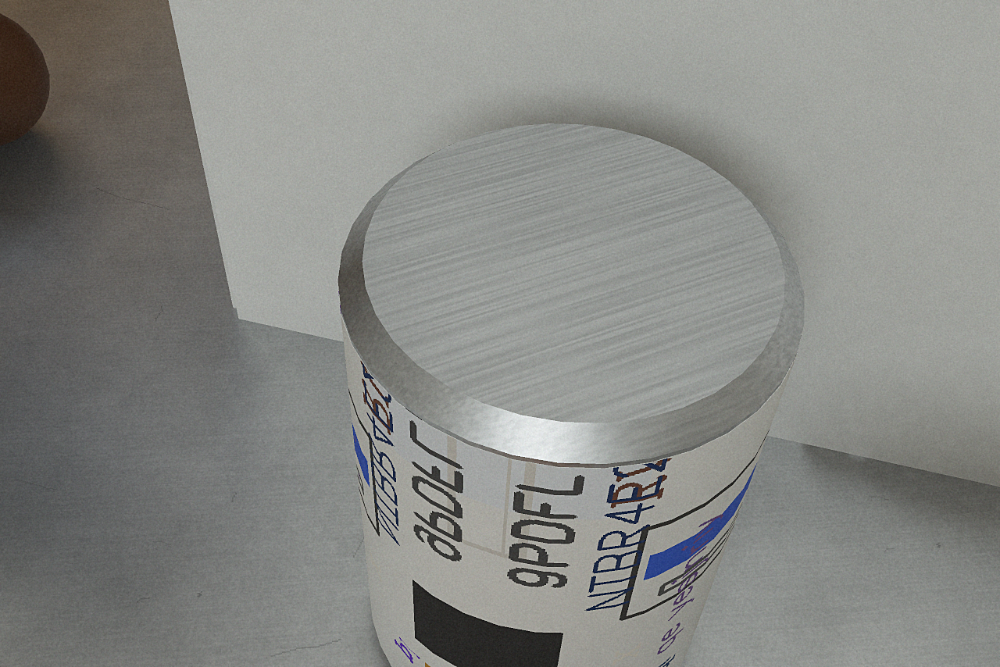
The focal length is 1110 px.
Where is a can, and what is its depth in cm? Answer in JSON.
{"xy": [558, 394], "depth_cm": 15.5}
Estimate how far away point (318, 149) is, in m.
0.255
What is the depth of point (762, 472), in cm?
28.1
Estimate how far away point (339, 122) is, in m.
0.247
